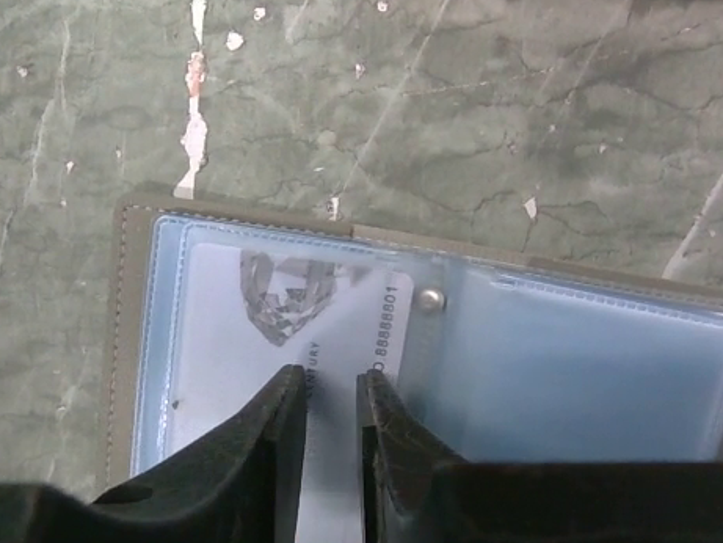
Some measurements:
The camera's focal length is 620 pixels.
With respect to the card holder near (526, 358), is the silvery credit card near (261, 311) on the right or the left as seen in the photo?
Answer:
left
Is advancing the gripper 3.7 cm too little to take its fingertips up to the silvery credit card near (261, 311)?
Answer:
nope
